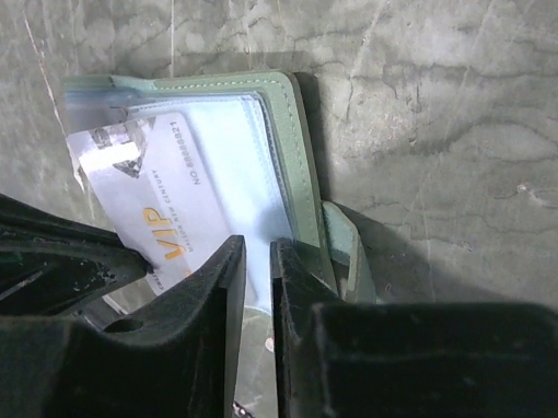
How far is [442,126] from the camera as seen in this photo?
98mm

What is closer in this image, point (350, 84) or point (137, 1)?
point (350, 84)

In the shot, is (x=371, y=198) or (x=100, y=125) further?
(x=100, y=125)

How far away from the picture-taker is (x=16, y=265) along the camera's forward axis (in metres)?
0.172

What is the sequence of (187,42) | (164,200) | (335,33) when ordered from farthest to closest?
(164,200), (187,42), (335,33)

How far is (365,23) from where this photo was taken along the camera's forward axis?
0.325 feet

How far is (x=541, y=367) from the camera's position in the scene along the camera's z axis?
31mm

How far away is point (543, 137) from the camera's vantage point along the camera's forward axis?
0.084 metres

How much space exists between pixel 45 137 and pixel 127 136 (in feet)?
0.564

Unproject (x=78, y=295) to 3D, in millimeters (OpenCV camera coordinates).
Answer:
(-85, 37, 183)

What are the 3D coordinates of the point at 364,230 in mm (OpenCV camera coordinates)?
(25, 6, 128)

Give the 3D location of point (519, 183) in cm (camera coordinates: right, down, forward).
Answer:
(5.1, -0.6, 9.2)

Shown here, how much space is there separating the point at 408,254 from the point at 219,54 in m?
0.086

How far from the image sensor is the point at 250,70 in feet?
0.432

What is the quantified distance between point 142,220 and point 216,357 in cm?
10.2

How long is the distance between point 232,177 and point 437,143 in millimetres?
69

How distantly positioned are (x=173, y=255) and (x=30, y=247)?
0.183 feet

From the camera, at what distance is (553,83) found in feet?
0.260

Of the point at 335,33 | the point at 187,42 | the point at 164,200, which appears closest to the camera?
the point at 335,33

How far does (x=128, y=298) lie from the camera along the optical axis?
0.320 m

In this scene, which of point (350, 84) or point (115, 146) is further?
point (115, 146)

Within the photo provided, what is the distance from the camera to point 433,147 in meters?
0.101

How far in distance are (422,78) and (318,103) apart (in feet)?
0.104
